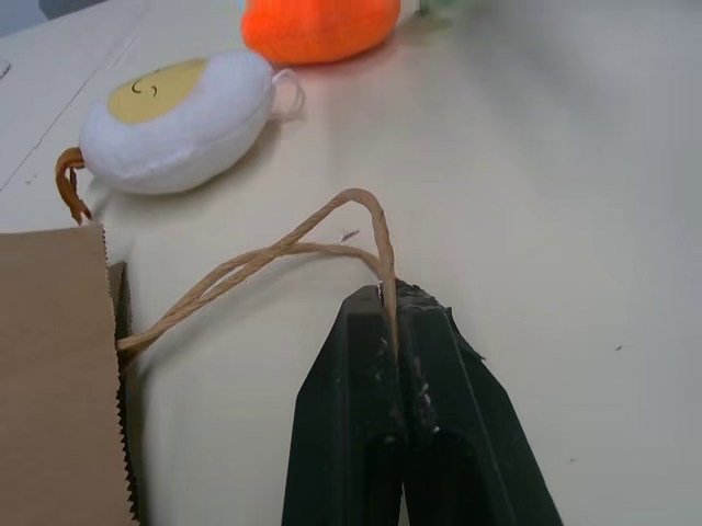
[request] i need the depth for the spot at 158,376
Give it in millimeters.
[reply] roughly 125 mm
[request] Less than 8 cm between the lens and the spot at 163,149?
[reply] no
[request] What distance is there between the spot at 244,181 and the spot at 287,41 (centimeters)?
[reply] roughly 9.3 cm
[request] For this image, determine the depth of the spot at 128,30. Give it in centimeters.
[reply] roughly 39.4 cm
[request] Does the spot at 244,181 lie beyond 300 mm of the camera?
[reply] no
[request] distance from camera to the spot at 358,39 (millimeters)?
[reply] roughly 235 mm
